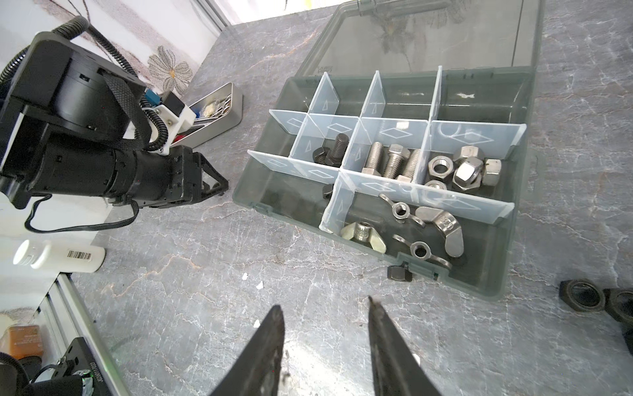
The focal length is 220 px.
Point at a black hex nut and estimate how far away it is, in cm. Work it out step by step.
Pixel: (399, 274)
Edges: (387, 272), (411, 274)
Size in the image = √((411 − 387)² + (274 − 272)²) = 24 px
Real size ≈ 2.3 cm
Distance = focal length × real size ÷ size in the image = 220 × 2.3 ÷ 24 = 21.1 cm
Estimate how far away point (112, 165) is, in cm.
22.8
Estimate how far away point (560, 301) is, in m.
0.175
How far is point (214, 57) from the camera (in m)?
0.601
